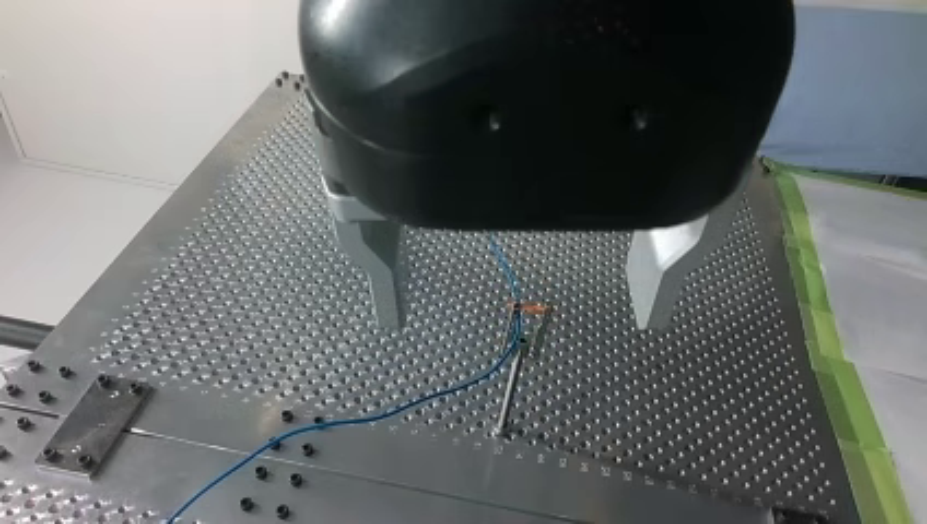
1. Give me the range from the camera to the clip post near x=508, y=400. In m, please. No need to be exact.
0.60 metres.
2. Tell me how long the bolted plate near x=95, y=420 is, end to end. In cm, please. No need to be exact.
9 centimetres.
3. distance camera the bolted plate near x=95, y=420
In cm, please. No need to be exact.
58 centimetres.
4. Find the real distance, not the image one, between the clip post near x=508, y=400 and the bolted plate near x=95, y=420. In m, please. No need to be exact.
0.36 metres.
